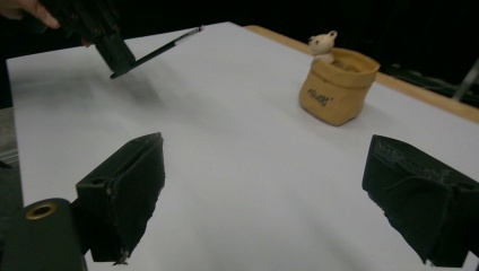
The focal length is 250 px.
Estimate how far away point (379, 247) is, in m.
0.20
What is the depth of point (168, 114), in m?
0.33
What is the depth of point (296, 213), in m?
0.22
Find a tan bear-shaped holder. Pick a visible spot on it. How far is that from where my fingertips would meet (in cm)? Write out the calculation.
Where the fingertips would meet: at (258, 154), depth ≈ 11.2 cm
Tan bear-shaped holder: at (341, 76), depth ≈ 28.1 cm
Ahead = object depth - fingertip depth = 28.1 - 11.2 = 16.9 cm
Right of the fingertips ≈ 11.0 cm
Down from the fingertips ≈ -7.7 cm
Distance = √(ahead² + right² + down²) = √(16.9² + 11.0² + (-7.7)²) = 21.6 cm
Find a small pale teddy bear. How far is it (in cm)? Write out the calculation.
Position in the image: (321, 42)
Edge pixels: (321, 58), (323, 33)
Span in pixels = √((323 - 321)² + (58 - 33)²) = 25 px
Actual span ≈ 2.9 cm
Distance from the camera = focal length × actual span / span in pixels = 250 × 2.9 / 25 = 29.0 cm
